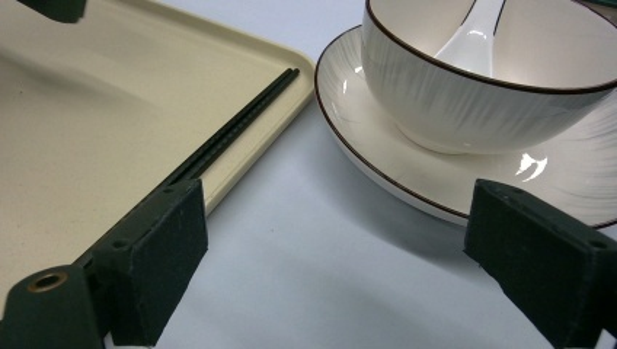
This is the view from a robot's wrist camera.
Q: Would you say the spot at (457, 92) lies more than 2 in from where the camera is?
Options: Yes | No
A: Yes
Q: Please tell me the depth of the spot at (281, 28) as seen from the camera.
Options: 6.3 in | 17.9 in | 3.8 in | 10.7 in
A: 10.7 in
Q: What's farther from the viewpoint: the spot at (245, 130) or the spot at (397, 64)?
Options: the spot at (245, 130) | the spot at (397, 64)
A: the spot at (245, 130)
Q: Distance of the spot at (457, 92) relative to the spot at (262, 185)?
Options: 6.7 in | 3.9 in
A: 3.9 in
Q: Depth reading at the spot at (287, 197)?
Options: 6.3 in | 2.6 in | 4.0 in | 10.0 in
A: 6.3 in
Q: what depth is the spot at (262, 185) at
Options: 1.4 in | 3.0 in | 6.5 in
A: 6.5 in
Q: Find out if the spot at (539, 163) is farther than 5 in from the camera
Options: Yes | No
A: Yes
